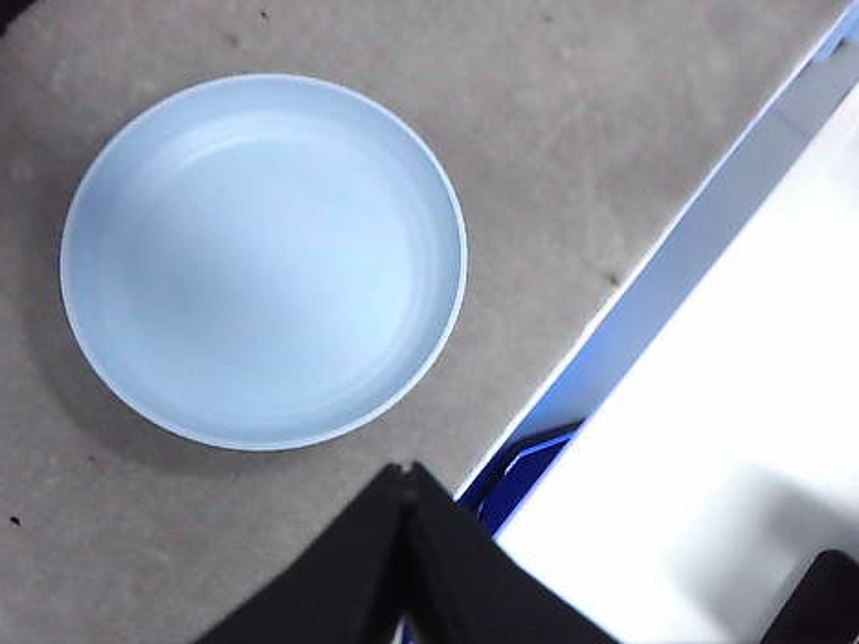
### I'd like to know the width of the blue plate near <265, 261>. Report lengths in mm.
Probably around 198 mm.

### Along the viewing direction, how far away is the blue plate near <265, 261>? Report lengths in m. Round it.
I'd say 0.43 m.

